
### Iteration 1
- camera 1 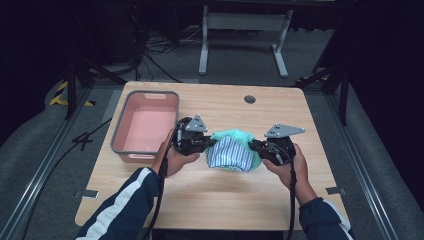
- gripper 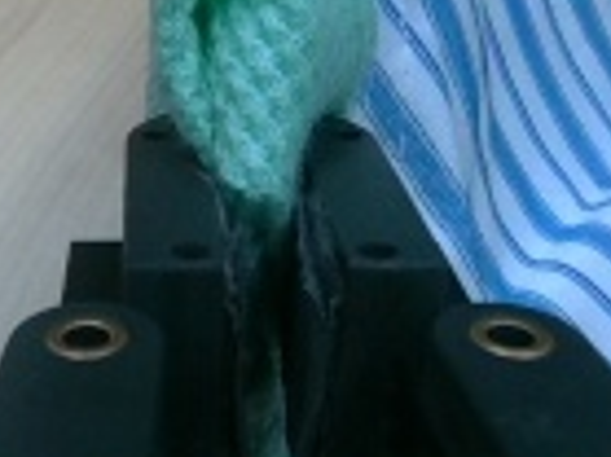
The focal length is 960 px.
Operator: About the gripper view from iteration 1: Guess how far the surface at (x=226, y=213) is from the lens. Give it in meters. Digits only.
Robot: 0.097

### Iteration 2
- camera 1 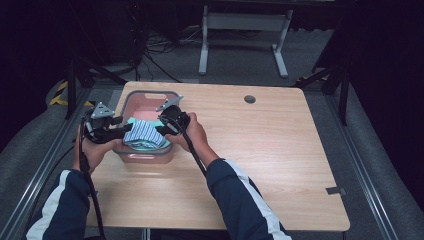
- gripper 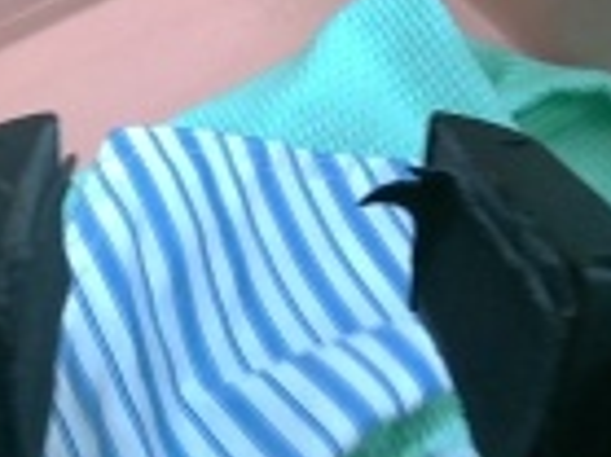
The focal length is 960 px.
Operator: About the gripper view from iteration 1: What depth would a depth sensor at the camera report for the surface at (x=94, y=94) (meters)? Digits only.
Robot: 0.280

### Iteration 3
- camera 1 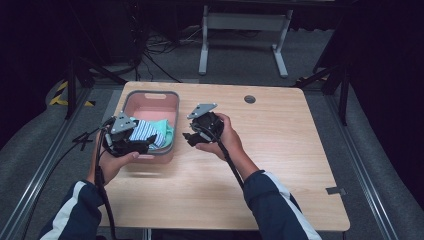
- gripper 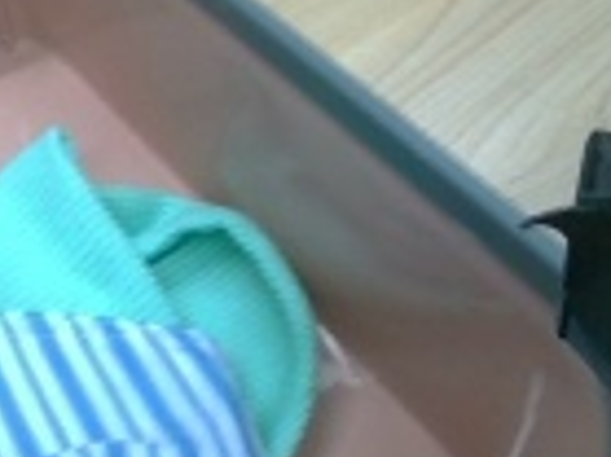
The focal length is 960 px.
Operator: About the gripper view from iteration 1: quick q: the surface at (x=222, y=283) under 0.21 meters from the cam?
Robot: yes
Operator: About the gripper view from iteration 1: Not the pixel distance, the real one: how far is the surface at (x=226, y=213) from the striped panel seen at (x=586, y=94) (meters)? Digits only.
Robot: 0.083
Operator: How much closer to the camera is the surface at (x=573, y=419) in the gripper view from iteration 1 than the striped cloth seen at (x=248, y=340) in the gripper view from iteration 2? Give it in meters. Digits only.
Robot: 0.132
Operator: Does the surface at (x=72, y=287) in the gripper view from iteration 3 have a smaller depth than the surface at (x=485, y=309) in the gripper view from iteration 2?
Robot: no
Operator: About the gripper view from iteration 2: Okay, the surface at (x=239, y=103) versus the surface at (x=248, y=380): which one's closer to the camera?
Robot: surface at (x=248, y=380)
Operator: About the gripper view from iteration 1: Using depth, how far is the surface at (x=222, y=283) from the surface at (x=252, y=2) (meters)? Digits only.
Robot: 0.033
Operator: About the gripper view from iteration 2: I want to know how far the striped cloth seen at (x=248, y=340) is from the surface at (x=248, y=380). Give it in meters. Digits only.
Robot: 0.013
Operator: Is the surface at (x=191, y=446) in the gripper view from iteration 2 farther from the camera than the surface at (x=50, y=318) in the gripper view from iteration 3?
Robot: no
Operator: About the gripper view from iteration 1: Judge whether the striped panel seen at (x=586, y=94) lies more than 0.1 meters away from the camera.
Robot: yes
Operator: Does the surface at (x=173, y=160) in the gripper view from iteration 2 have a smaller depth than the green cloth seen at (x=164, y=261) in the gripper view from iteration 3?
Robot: yes
